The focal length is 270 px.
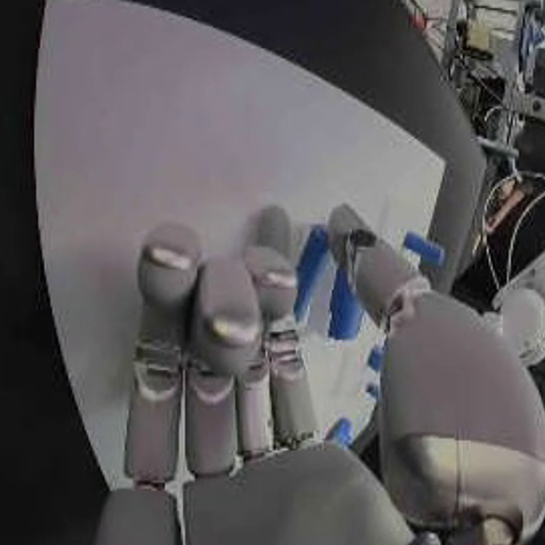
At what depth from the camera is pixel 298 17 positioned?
0.114 meters

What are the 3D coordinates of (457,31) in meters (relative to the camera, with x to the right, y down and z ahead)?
(0.816, -0.933, 0.883)

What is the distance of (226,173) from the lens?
120 mm

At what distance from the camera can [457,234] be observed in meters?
0.494

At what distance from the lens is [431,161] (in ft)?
0.878

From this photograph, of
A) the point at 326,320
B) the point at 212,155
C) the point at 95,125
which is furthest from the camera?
the point at 326,320

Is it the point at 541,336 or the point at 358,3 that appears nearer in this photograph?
the point at 358,3

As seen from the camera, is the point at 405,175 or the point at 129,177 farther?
the point at 405,175

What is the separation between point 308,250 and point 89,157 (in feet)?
0.382

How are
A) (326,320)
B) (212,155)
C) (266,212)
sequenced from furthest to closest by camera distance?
1. (326,320)
2. (266,212)
3. (212,155)

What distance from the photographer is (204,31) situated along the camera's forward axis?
92 mm

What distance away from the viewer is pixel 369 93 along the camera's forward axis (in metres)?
0.165

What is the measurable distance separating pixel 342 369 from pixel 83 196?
0.836ft

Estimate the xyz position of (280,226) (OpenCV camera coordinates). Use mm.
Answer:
(4, -21, 150)

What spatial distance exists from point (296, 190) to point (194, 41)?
0.082 m

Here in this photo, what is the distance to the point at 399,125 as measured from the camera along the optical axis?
20.2 centimetres

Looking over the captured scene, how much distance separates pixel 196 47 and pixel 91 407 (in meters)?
0.129

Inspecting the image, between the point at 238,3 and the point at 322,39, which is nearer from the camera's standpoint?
the point at 238,3

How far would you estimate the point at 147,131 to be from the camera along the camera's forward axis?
0.093 metres

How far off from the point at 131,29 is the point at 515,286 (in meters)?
0.493

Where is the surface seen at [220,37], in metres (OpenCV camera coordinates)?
(-0.024, -0.077, 0.096)

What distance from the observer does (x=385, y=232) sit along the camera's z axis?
0.766 feet

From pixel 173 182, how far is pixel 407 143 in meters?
0.207
